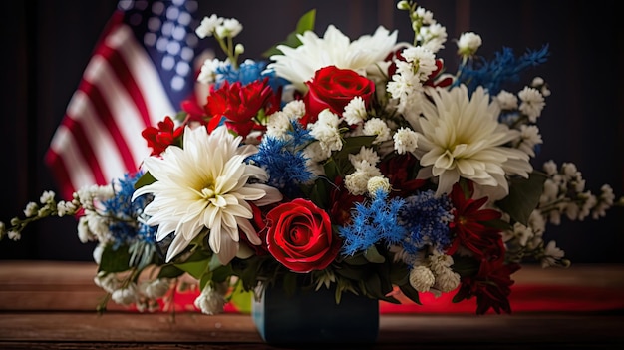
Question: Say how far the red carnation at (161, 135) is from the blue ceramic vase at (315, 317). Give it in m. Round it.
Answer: Roughly 0.23m.

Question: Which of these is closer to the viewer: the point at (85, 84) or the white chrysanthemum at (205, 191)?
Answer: The white chrysanthemum at (205, 191).

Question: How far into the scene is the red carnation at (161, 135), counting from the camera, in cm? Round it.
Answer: Roughly 92cm.

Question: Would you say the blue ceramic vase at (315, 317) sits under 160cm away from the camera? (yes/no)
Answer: Yes.

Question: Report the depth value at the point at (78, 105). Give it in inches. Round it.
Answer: Roughly 57in.

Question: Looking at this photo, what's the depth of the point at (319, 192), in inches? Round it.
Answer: Roughly 36in.

